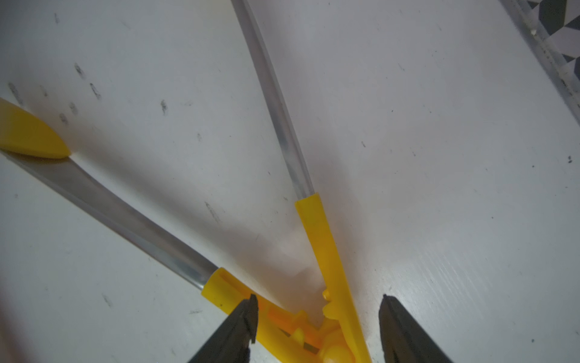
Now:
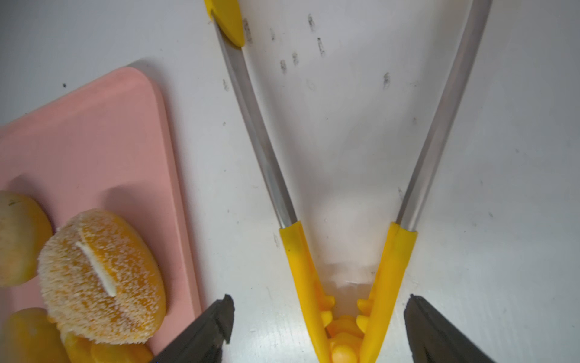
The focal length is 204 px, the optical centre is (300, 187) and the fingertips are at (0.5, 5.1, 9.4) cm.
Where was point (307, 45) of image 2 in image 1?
[82, 93]
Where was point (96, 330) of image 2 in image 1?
out of view
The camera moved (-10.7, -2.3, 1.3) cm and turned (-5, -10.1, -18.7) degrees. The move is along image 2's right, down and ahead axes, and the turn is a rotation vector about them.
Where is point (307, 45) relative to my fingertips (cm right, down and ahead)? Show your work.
Same point in image 1: (82, 93)
Lens distortion: small
Without the rotation = (82, 93) rotated by (5, 10.1, 18.7) degrees = (176, 31)
Parallax in x = 176 − 307 = -131 px
Pixels from centre = 176 − 300 = -124 px
Depth = (focal length × move right − pixels from centre × move ahead) ÷ parallax = (204 × (-10.7) − (-124) × 1.3) ÷ (-131) = (-2182.8 − (-161.2)) ÷ (-131) = -2021.6 ÷ (-131) = 15.4 cm
Right of the camera ≈ 0.5 cm
Down from the camera ≈ -10.1 cm
Offset = (right, down, depth) − fingertips = (0.5, -10.1, 15.4) − (0.5, 5.1, 9.4) = (0.0, -15.2, 6.0) cm
Would the fingertips close on that exact spot? no
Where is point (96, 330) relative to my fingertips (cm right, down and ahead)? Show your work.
Same point in image 1: out of view, so can't triangulate
Estimated depth ≈ 14.1 cm
Right of the camera ≈ -14.3 cm
Down from the camera ≈ 9.2 cm
Offset = (right, down, depth) − fingertips = (-14.3, 9.2, 14.1) − (0.5, 5.1, 9.4) = (-14.8, 4.1, 4.7) cm
Would the fingertips close on that exact spot? no
